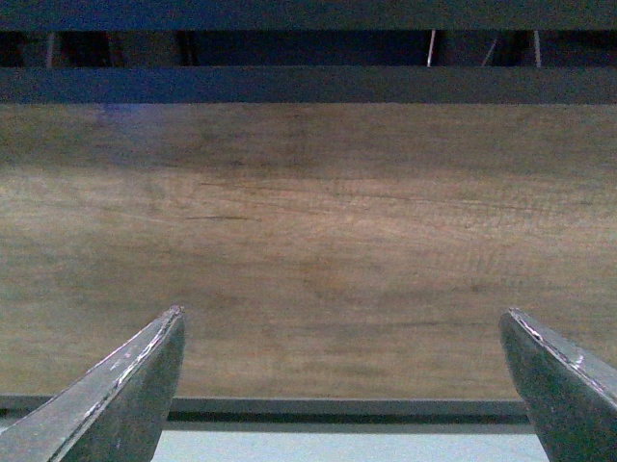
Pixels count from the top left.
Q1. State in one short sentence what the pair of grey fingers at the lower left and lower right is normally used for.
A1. They are used for gripping and holding objects.

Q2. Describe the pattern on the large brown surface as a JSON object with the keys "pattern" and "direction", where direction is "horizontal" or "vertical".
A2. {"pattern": "wood grain", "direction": "horizontal"}

Q3. Which has more distance from the camera: pixel (432, 273) or pixel (91, 133)? Format: JSON
A3. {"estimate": "pixel (432, 273)"}

Q4. Compare the depth of pixel (76, 312) and pixel (254, 159). Which is farther? Format: JSON
A4. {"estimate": "pixel (76, 312)"}

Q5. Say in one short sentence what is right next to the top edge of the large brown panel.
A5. A dark horizontal bar is right next to the panel's top edge.

Q6. Are the camera and the wood panel @ (308, 241) more than 0.27 meters apart? Format: JSON
A6. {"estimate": true}

